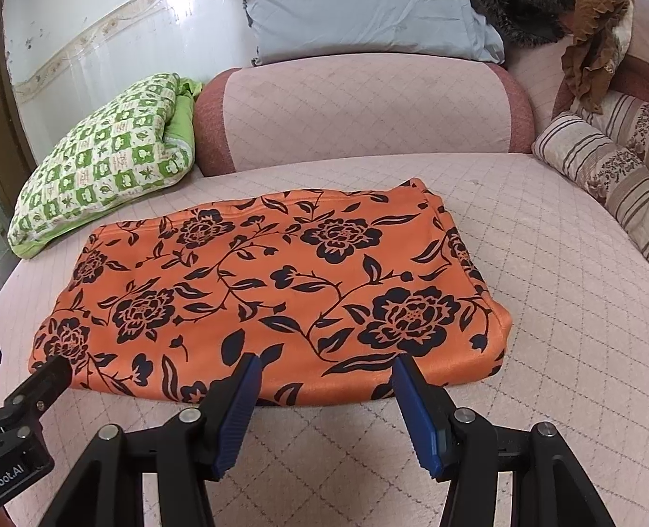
For this image, is the spot at column 154, row 150 less than 290 millimeters away from the camera?
no
For this image, is the spot at column 407, row 163 less than 280 millimeters away from the camera?
no
For this image, is the spot at column 520, row 377 less than 330 millimeters away from the camera?
yes
For this image, is the spot at column 114, row 126 less than 290 millimeters away from the camera?
no
For this image, is the spot at column 259, row 298 less than 500 millimeters away from the camera?
yes
For this image, is the spot at column 265, row 312 less than 500 millimeters away from the camera?
yes
For this image, determine the depth of the spot at column 476, row 445. Answer in millimetres. A rough figure will do.
59
